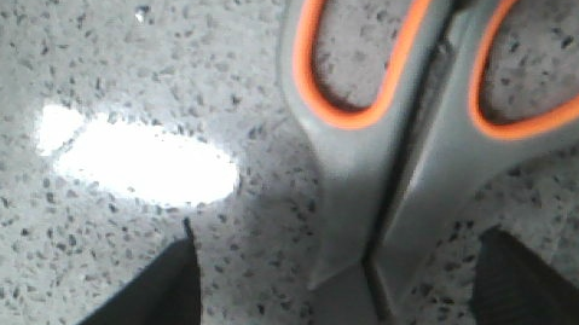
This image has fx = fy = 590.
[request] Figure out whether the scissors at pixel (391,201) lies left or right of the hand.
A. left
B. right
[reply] B
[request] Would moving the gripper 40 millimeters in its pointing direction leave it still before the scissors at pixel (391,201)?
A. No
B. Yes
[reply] A
